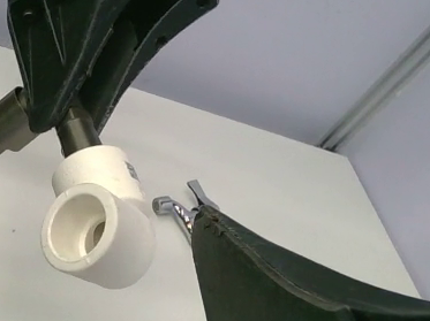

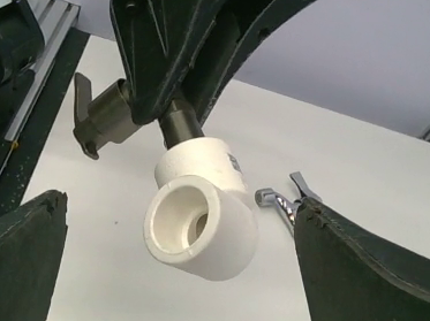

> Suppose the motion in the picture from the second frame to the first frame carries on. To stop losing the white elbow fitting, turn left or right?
left
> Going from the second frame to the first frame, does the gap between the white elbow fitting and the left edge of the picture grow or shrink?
shrink
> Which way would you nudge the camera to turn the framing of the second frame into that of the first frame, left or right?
right
